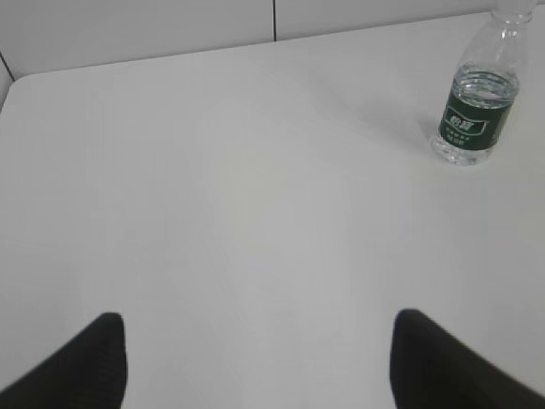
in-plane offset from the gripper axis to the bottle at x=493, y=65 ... 21.8 centimeters right, 4.7 centimeters up
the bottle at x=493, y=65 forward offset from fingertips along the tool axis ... 34.5 centimeters
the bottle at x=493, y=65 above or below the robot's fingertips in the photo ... above
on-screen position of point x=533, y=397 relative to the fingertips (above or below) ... below
